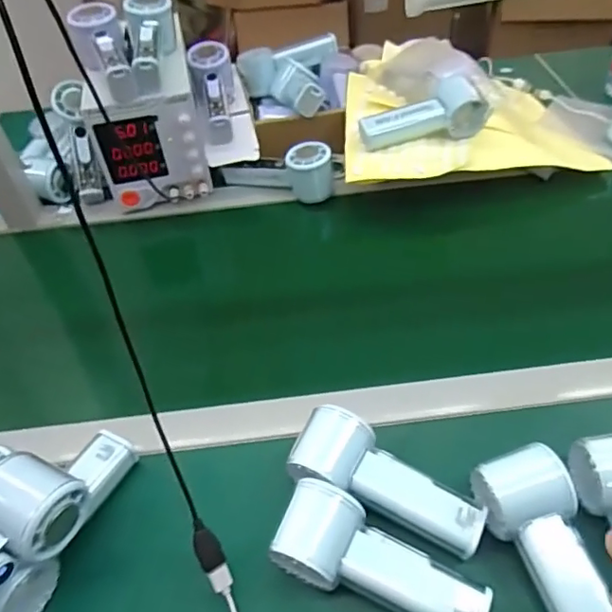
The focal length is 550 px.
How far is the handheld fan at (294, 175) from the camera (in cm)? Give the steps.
Endpoints: (227, 185), (332, 151)
True size ~ 14.5 cm
Size in pixels = sqrt((332 - 227)**2 + (185 - 151)**2) = 110 px
Depth = focal length * true size / size in pixels = 550 * 14.5 / 110 = 72.5 cm
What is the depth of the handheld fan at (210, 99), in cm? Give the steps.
Endpoints: (205, 41), (225, 143)
True size ~ 14.0 cm
Size in pixels = sqrt((225 - 205)**2 + (143 - 41)**2) = 104 px
Depth = focal length * true size / size in pixels = 550 * 14.0 / 104 = 74.0 cm
